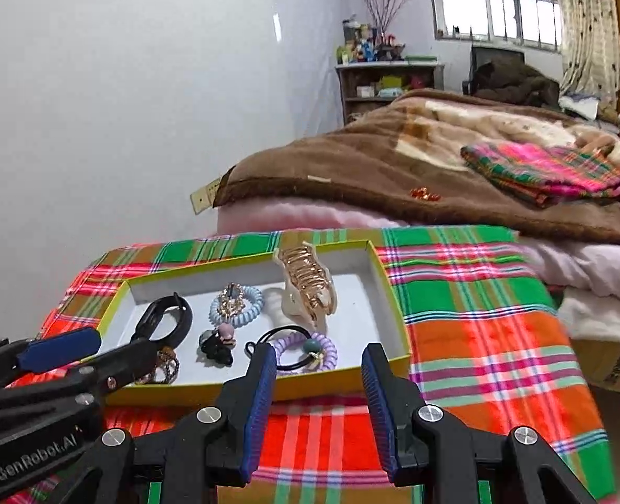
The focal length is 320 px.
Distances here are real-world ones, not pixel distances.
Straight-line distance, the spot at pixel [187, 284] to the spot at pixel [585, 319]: 22.3 inches.
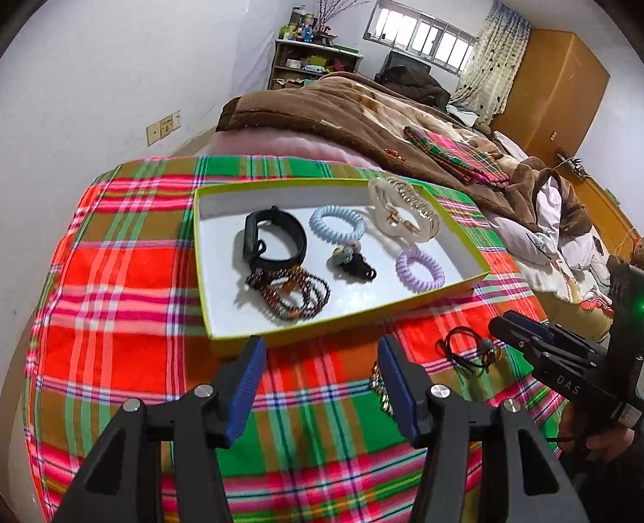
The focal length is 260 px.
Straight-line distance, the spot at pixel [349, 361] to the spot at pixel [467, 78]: 111.6 inches.
